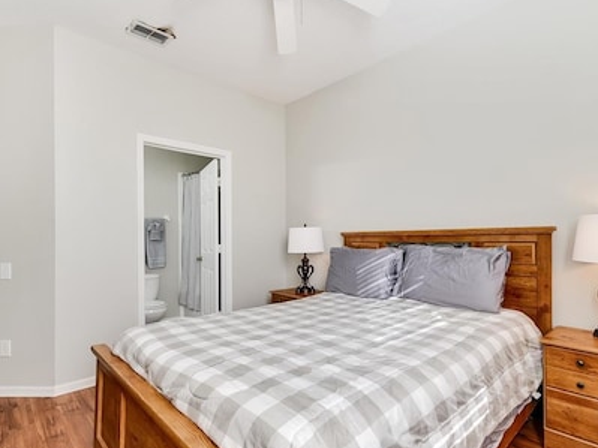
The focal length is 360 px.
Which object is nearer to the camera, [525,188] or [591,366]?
[591,366]

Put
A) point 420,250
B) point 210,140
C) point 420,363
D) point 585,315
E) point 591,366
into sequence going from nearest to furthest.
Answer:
1. point 420,363
2. point 591,366
3. point 585,315
4. point 420,250
5. point 210,140

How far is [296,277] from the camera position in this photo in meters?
4.28

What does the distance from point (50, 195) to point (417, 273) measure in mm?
2826

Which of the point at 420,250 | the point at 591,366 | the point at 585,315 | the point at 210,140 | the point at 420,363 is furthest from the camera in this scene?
the point at 210,140

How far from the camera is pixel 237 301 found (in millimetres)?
3930

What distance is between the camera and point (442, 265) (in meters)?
2.46

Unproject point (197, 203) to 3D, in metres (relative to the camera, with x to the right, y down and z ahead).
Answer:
(-1.26, -0.25, 4.62)

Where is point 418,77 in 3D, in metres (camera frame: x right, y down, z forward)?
(1.02, -1.23, 3.08)

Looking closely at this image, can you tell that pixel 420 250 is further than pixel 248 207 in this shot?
No

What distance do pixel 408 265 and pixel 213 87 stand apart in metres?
2.65

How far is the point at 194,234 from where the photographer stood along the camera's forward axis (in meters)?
4.65

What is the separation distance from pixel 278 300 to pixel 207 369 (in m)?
2.42

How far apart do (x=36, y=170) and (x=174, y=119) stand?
1.21 meters

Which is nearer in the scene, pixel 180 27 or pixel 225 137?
pixel 180 27

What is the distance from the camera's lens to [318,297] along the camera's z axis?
295cm

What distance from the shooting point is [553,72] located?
236 cm

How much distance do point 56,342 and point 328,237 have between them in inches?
99.4

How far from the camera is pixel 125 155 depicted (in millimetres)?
3228

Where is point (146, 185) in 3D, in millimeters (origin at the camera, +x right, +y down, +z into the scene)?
(-1953, -489, 4791)

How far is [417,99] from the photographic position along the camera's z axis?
10.1ft

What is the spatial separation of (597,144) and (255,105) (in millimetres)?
3194

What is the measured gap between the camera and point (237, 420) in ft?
3.36
